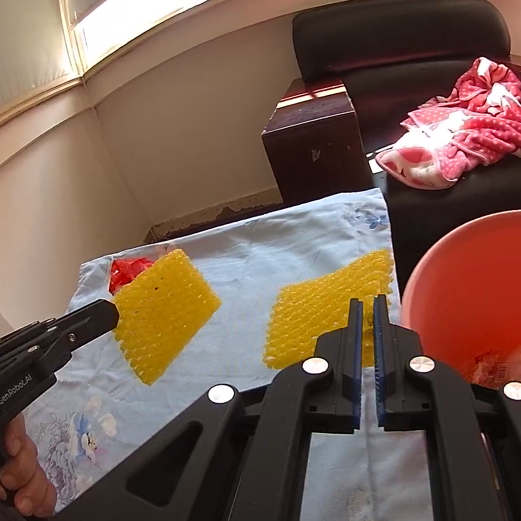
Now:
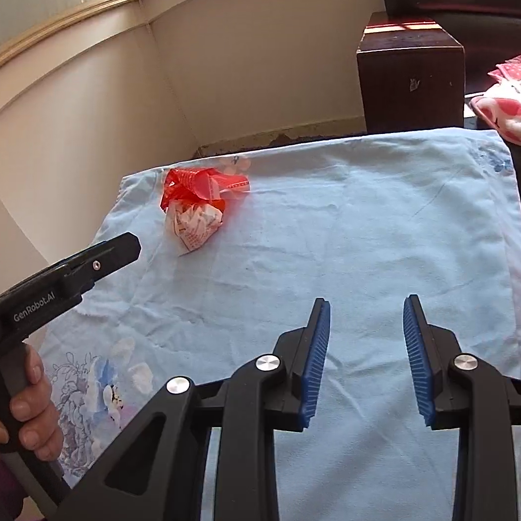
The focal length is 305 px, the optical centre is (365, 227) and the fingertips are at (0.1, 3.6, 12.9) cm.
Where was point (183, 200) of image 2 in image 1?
[126, 285]
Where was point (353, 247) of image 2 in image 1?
[250, 312]
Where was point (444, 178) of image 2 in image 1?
[321, 244]
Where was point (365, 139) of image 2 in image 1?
[262, 218]
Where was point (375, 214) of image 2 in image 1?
[268, 283]
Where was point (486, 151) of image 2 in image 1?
[362, 211]
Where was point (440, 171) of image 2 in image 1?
[318, 238]
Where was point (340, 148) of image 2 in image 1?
[243, 229]
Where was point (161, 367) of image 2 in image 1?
[121, 416]
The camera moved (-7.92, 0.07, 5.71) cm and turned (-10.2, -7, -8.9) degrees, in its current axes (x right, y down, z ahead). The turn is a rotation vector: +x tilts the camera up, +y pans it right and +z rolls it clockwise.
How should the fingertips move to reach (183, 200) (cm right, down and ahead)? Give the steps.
Match in image 1: (126, 285)
Lens distortion: too large to triangulate
Depth by eye ~ 26.0 cm
Right of the camera ~ -17.8 cm
Down from the camera ~ -2.6 cm
From the fingertips = (right, down, depth) - fingertips = (-17.8, -2.6, 26.0) - (0.1, 3.6, 12.9) = (-17.9, -6.2, 13.1) cm
Between the fingers? no
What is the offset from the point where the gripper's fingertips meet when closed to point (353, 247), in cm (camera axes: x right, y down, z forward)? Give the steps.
Match in image 1: (250, 312)
Lens distortion: too large to triangulate
Depth by eye ~ 24.8 cm
Right of the camera = (x - centre x) * depth / focal length = (353 - 365) * 24.8 / 305 = -1.0 cm
Down from the camera = (y - centre y) * depth / focal length = (247 - 227) * 24.8 / 305 = 1.6 cm
From the fingertips = (right, down, depth) - fingertips = (-1.0, 1.6, 24.8) - (0.1, 3.6, 12.9) = (-1.1, -2.0, 11.9) cm
Between the fingers? no
